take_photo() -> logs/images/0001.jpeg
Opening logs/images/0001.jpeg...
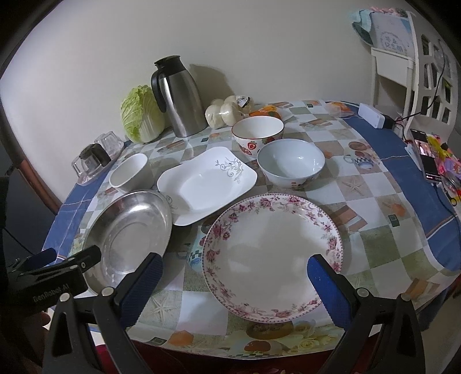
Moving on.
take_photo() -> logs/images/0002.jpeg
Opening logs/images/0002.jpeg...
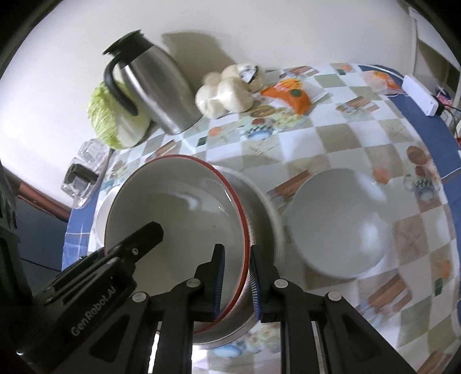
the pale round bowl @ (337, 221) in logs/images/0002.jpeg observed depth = 7.1 inches
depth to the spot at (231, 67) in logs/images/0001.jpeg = 19.1 inches
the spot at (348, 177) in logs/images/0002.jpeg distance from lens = 6.6 inches
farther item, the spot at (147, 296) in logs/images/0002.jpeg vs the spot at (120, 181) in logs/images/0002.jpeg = The spot at (120, 181) in logs/images/0002.jpeg
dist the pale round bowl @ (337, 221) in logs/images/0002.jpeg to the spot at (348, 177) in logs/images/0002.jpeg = 2.1 inches
